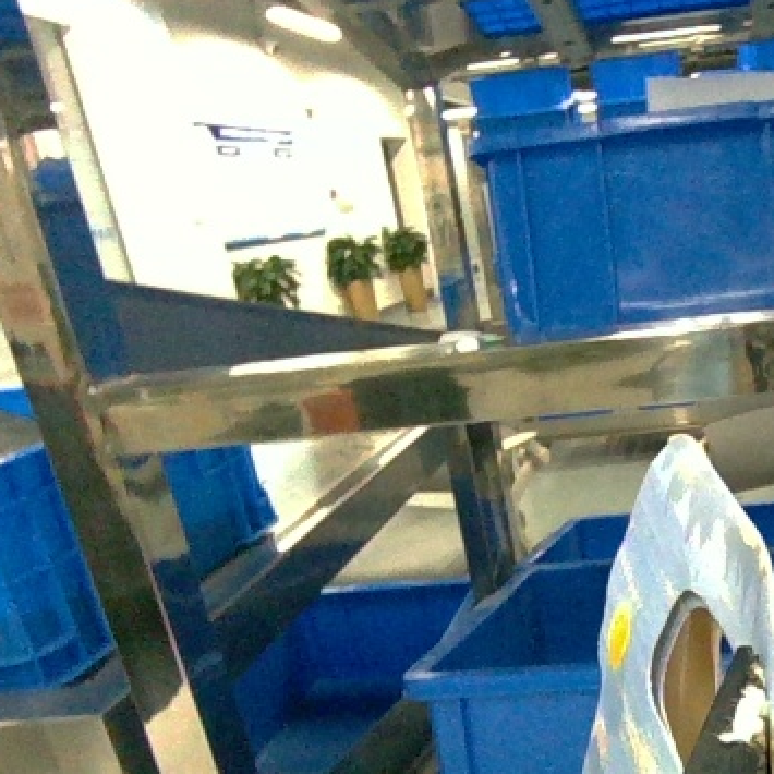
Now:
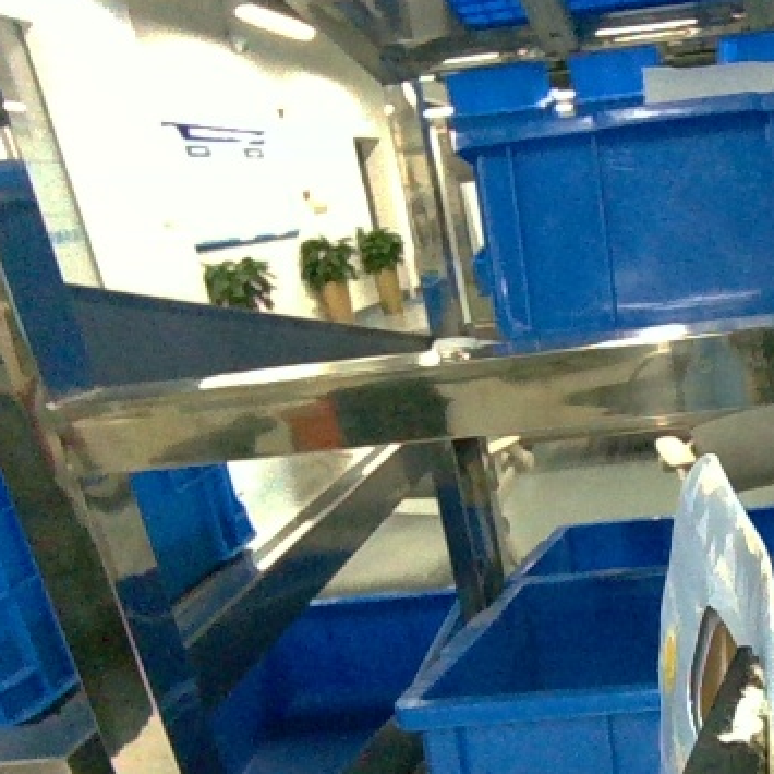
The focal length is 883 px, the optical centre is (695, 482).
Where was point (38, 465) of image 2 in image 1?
[79, 446]
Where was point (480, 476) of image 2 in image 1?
[495, 470]
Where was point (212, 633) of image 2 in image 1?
[237, 609]
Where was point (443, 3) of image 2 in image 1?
[462, 13]
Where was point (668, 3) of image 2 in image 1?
[678, 12]
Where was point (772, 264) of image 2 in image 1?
[770, 264]
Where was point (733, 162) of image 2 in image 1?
[732, 167]
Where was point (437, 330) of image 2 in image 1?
[452, 325]
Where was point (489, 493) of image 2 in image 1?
[503, 488]
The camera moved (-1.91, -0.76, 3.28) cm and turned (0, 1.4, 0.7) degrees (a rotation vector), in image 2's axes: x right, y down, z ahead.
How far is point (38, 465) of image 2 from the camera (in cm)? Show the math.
In image 1: (79, 446)
Lens distortion: too large to triangulate
Estimated depth ≈ 42.9 cm
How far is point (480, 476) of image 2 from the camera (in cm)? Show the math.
In image 1: (495, 470)
Lens distortion: small
Corrected for the turn = (495, 470) rotated by (0, -1.4, -0.7) degrees = (472, 473)
Shift in x = 472 - 480 = -8 px, too small to triangulate
Estimated depth ≈ 116.3 cm
